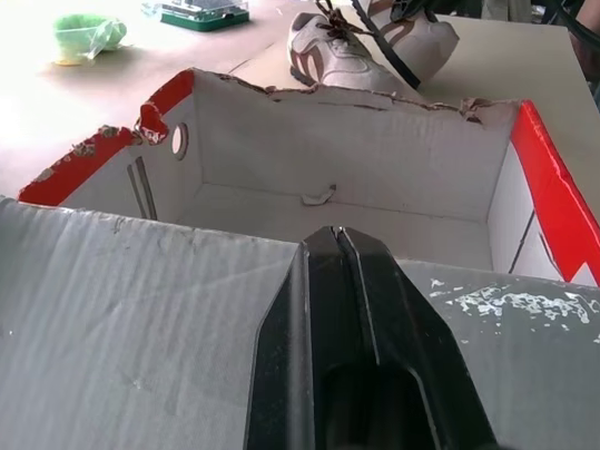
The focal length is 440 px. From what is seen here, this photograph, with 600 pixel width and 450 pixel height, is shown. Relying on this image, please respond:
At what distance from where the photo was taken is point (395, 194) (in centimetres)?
27.1

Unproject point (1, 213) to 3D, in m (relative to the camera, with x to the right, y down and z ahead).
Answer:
(-0.088, -0.003, 0.128)

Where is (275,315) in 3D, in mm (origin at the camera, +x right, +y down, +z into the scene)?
(-4, 16, 76)

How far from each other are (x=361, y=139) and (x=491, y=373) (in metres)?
0.177

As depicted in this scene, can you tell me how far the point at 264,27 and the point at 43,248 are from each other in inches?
22.31

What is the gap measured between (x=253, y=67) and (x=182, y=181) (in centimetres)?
26.7

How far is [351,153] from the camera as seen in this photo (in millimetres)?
263

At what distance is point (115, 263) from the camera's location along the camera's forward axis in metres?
0.117

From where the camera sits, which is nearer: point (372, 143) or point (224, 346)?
point (224, 346)

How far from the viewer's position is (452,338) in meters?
0.065

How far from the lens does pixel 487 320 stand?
108 millimetres

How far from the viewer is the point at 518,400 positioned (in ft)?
0.327

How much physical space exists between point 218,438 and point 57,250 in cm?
6.9

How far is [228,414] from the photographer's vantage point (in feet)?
0.313

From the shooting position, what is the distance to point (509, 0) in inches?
29.18

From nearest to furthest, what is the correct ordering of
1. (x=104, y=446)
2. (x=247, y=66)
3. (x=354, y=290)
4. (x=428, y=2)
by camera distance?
(x=354, y=290) → (x=104, y=446) → (x=428, y=2) → (x=247, y=66)

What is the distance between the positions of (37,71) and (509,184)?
0.472 meters

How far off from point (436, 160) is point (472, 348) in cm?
16.8

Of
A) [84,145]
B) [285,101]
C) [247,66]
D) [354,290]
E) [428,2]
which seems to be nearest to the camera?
[354,290]

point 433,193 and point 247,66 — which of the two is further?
point 247,66

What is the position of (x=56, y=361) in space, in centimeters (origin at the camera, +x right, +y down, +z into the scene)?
(-5.9, 3.3, 10.5)

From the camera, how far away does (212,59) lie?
1.650 ft

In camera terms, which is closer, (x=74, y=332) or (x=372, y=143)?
(x=74, y=332)
